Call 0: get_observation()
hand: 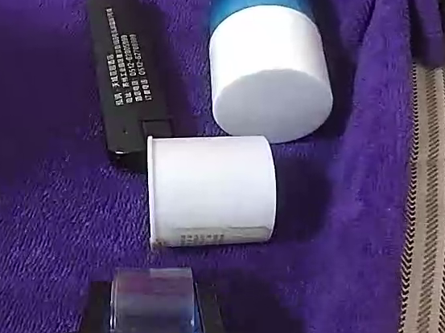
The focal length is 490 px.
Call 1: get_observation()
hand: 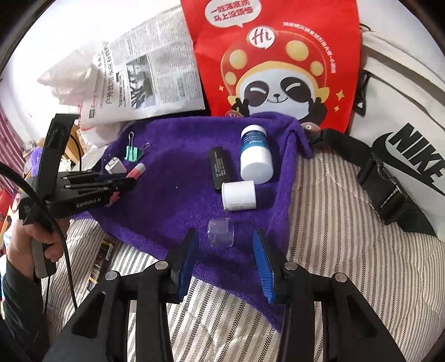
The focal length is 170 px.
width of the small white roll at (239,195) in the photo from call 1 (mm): 31
